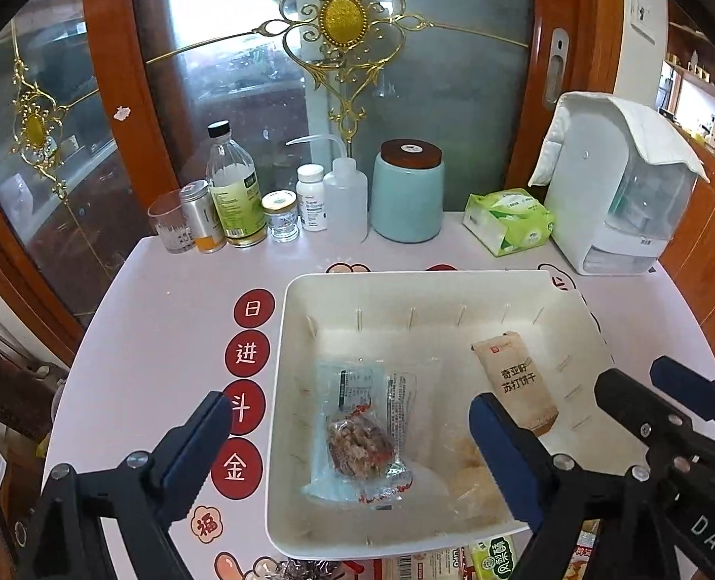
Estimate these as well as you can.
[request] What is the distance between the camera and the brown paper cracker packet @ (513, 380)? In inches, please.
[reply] 11.8 inches.
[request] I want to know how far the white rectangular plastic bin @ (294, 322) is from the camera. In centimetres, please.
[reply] 29.0 centimetres.
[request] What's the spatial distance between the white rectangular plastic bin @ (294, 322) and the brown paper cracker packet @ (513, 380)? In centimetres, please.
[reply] 24.0 centimetres.
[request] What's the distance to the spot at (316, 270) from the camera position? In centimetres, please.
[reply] 43.6 centimetres.
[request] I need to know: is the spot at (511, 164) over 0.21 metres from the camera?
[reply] Yes.
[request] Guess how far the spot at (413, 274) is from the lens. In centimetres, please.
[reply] 30.3 centimetres.
